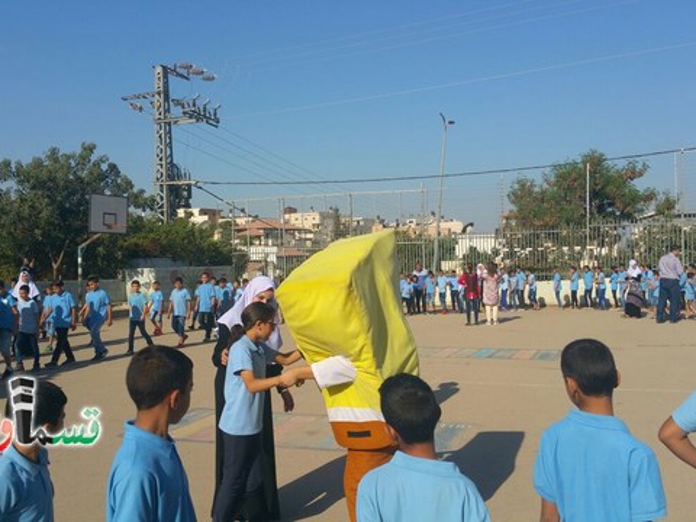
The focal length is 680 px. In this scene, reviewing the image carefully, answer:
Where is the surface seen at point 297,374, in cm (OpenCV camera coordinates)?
(-31, 70, 419)

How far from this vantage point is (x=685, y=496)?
5.40 metres

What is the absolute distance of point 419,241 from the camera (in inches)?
1056

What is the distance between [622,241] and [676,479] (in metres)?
19.1

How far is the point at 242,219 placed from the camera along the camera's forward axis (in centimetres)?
3887

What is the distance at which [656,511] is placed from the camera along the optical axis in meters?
2.53

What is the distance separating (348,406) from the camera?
156 inches

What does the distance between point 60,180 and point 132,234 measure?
520 cm

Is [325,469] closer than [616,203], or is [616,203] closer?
[325,469]

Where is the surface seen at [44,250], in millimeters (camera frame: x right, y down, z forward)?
(-13000, -464, 29215)

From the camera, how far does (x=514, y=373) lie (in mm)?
11134

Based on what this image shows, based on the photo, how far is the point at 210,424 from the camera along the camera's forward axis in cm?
833

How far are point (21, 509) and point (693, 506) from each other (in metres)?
4.70

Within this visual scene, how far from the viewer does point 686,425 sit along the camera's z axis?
2998 mm

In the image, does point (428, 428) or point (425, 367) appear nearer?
point (428, 428)

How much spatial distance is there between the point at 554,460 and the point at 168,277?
28225 mm

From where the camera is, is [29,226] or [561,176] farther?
[561,176]

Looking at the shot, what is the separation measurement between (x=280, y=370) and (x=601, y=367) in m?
3.17

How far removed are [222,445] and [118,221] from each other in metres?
24.8

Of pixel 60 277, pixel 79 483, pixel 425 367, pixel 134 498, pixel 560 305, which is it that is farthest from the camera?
pixel 60 277

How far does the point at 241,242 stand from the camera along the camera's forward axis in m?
36.8

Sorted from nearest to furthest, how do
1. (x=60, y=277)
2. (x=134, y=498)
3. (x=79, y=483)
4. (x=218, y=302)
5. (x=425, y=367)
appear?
(x=134, y=498) → (x=79, y=483) → (x=425, y=367) → (x=218, y=302) → (x=60, y=277)

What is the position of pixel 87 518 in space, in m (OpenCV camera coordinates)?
(-2.03, 2.01, 5.33)
